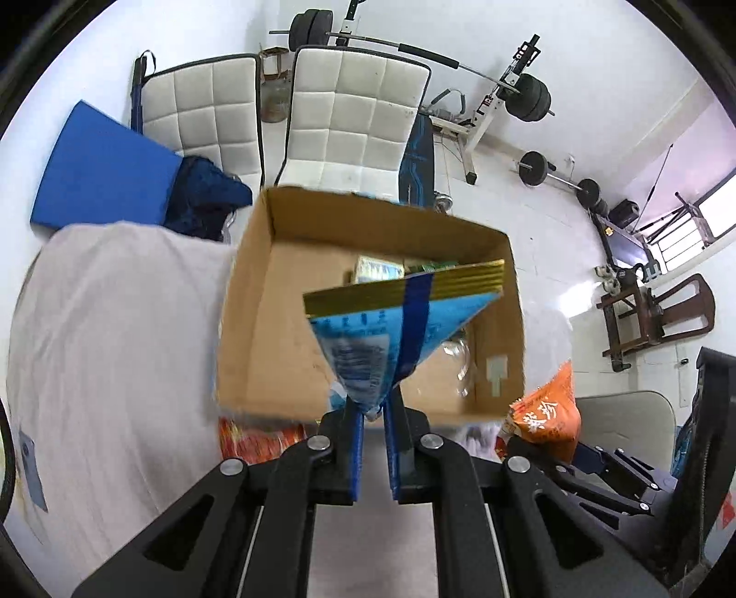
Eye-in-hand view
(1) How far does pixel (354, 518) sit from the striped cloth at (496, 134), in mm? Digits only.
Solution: Striped cloth not visible.
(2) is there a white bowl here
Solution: No.
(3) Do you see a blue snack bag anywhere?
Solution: Yes.
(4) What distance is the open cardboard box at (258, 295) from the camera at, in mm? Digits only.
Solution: 342
